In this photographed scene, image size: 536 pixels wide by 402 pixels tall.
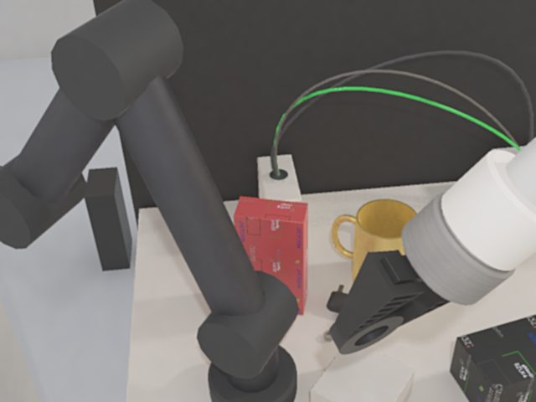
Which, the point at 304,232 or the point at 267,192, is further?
the point at 267,192

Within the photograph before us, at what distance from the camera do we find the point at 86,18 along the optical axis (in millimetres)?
3406

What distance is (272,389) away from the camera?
79.0cm

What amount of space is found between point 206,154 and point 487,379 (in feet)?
1.72

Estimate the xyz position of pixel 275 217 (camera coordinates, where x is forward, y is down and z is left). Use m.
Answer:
(0.829, 0.019, -0.008)

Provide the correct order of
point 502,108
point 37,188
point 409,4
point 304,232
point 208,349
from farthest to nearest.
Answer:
point 502,108, point 409,4, point 304,232, point 208,349, point 37,188

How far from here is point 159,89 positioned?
0.62 metres

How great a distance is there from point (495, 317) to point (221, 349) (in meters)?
0.39

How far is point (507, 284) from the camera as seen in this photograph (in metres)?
0.95

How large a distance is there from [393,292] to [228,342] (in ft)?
0.95

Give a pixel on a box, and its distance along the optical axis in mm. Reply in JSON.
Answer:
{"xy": [276, 240], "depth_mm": 846}

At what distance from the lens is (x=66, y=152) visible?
0.66 metres

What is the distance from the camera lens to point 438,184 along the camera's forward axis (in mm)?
1132

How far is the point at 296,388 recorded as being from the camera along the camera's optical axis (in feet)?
2.66

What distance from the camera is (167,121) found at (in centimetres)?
62.5

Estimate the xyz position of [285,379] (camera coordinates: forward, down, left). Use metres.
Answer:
(0.801, 0.206, -0.020)

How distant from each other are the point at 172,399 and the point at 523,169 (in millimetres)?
531

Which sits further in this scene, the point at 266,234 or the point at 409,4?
the point at 409,4
